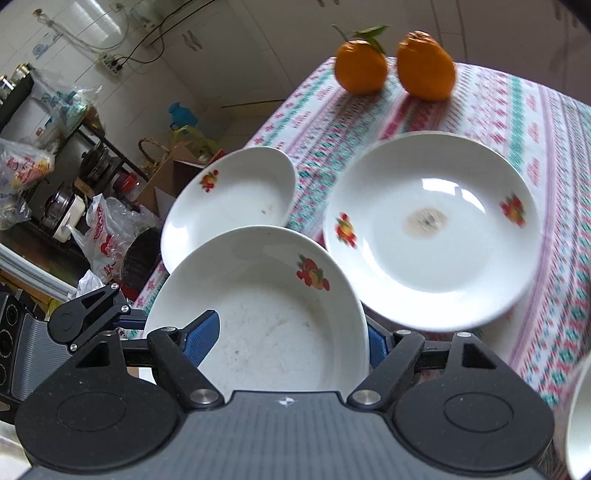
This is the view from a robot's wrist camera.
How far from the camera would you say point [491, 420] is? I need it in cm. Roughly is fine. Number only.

4

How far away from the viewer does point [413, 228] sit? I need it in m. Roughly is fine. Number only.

0.22

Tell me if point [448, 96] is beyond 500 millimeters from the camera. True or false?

False

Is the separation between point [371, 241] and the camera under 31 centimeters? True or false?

True

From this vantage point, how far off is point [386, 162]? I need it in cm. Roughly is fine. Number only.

24

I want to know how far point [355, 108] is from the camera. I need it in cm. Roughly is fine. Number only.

33

